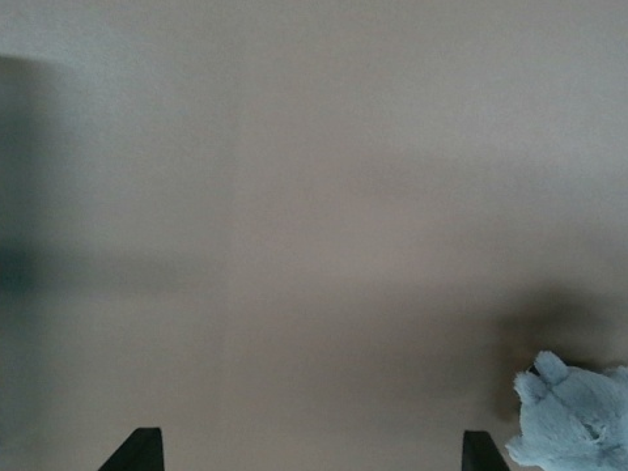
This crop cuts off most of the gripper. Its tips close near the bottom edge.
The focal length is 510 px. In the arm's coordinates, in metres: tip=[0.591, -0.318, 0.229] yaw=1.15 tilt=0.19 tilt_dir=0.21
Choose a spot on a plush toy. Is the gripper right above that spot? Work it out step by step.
Plush toy: pixel (582, 427)
Going straight down, the gripper lands at: (297, 277)
Gap right in the picture ≈ 0.209 m
Gap up in the picture ≈ -0.112 m
Picture right, in the arm's axes = (cos(yaw), sin(yaw)) = (cos(1.15), sin(1.15)) = (0.408, 0.913)
Picture up, in the arm's axes = (-sin(yaw), cos(yaw)) = (-0.913, 0.408)
Move = gap right · picture right + gap up · picture up = 0.209 · (0.408, 0.913) + (-0.112) · (-0.913, 0.408) = (0.188, 0.145) m
Goal = tip + move = (0.591, -0.318) + (0.188, 0.145) = (0.779, -0.173) m
Length of the move = √(0.188² + 0.145²) = 0.237 m
Lined up (within 0.02 m)? 0.237 ≥ 0.02, so no
